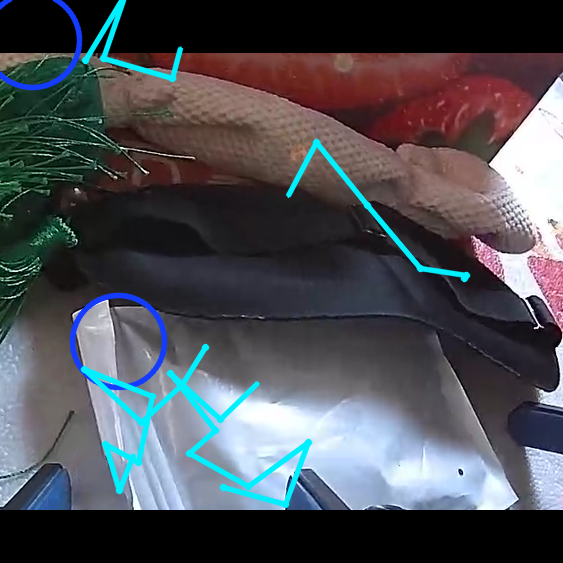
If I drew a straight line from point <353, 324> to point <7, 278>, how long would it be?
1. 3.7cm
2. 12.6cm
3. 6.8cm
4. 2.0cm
2
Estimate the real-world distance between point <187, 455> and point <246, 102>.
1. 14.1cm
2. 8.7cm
1
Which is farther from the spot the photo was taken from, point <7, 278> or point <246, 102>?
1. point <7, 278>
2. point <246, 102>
2
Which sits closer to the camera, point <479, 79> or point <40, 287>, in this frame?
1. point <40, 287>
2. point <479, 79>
1
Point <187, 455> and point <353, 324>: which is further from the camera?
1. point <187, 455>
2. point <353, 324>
2
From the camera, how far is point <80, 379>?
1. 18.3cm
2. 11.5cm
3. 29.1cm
1
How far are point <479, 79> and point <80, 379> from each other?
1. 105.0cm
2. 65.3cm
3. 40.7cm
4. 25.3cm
4
